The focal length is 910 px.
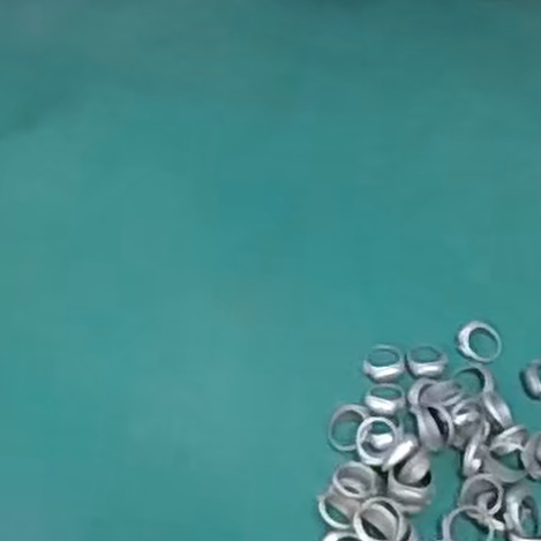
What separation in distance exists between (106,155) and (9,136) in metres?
0.066

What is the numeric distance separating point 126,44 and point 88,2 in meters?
0.063

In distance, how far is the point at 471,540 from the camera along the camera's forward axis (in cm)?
42.2

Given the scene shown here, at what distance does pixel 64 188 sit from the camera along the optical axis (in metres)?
0.588

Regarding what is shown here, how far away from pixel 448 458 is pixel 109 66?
38.3cm

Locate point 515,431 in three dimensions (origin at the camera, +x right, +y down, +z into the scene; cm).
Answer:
(12.1, 7.9, 44.6)

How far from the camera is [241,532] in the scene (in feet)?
1.448

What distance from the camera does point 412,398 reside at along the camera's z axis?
0.470 m

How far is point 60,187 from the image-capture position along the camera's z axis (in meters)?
0.589

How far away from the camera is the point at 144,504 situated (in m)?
0.459

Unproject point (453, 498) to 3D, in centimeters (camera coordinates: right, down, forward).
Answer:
(8.8, 10.9, 43.5)

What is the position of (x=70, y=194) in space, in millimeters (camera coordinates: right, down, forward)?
(-126, -49, 586)

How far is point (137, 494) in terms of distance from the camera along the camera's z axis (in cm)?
46.3

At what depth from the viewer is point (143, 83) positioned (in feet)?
2.155

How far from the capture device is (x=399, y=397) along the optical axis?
473mm
